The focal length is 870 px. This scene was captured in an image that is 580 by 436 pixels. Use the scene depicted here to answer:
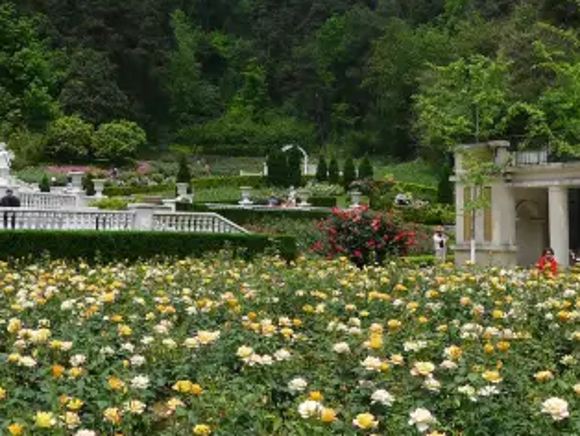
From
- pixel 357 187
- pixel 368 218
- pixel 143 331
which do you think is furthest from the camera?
pixel 357 187

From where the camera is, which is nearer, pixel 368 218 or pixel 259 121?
pixel 368 218

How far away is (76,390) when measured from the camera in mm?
5109

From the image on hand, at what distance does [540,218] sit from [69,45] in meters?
47.8

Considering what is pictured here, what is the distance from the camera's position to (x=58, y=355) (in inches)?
242

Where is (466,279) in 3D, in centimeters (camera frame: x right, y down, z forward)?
(181, 63, 902)

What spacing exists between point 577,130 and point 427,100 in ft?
25.4

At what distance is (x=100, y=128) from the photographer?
191 feet

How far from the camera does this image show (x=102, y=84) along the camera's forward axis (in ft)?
208

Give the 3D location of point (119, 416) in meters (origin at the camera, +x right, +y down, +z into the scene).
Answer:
(-0.77, 0.89, 3.96)

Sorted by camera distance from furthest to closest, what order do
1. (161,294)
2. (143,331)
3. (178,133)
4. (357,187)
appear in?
(178,133), (357,187), (161,294), (143,331)

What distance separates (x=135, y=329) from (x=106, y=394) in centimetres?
161

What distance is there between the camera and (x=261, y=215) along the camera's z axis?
28.6 metres

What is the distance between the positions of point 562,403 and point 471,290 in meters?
4.74

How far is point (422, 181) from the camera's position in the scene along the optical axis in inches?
2111

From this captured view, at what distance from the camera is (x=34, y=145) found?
54.3 meters

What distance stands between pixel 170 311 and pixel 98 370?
141 cm

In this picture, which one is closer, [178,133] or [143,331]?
[143,331]

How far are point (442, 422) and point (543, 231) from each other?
82.1 ft

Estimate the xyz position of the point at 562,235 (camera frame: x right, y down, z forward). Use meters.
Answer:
(8.02, 0.50, 25.84)

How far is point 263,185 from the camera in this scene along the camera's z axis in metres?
49.5

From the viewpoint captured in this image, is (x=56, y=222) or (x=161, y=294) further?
(x=56, y=222)

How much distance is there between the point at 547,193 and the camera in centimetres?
2812
